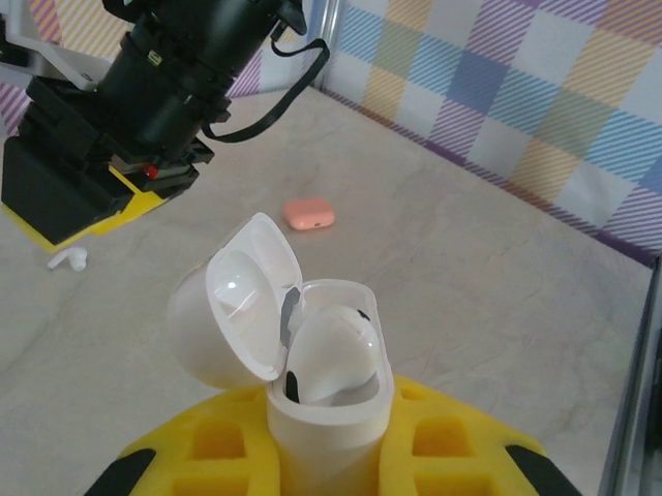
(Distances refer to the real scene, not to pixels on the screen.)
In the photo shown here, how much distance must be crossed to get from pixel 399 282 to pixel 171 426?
0.40 m

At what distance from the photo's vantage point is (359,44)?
84.2 cm

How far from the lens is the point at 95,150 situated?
20.3cm

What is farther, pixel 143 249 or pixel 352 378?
pixel 143 249

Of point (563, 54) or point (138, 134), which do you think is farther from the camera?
point (563, 54)

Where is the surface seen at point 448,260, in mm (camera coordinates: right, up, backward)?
(152, -14, -499)

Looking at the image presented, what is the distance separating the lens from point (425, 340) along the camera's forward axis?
0.39 metres

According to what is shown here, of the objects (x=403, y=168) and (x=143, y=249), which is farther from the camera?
(x=403, y=168)

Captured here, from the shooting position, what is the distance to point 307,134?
2.257ft

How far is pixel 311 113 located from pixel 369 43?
0.691 ft

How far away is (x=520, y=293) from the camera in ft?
1.58

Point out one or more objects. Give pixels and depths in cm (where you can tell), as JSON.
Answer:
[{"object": "loose earbud", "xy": [70, 256], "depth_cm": 36.4}, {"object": "coral-pink closed case", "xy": [308, 213], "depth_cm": 47.9}, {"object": "lid", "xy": [233, 310]}, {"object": "white charging case", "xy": [331, 414], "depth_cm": 5.8}]

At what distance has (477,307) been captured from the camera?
0.45 meters

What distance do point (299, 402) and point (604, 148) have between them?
29.71 inches

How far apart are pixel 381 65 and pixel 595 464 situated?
75.4 centimetres

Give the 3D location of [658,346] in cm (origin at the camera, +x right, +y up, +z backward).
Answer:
(37.9, -11.1, -45.7)

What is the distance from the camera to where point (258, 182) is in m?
0.54

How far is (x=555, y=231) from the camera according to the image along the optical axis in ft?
2.02
